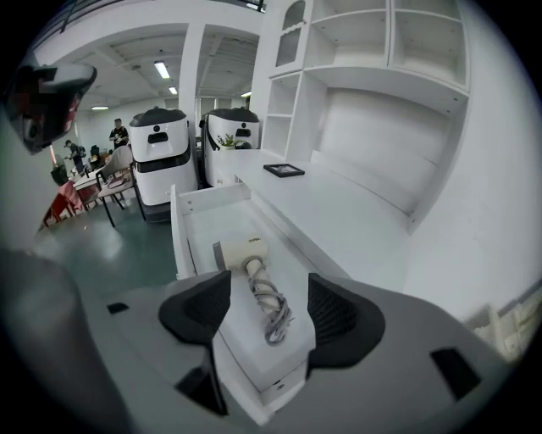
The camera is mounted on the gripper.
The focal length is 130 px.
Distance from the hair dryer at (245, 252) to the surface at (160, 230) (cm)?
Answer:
It's about 139.1 centimeters.
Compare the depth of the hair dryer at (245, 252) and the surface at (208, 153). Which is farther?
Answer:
The farther one is the surface at (208, 153).
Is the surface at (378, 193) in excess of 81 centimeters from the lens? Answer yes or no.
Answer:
No
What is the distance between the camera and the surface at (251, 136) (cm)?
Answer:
The depth is 122.3 centimeters.
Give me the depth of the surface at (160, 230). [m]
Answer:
1.097 meters from the camera.
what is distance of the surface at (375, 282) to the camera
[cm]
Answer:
Approximately 18.0 centimeters.
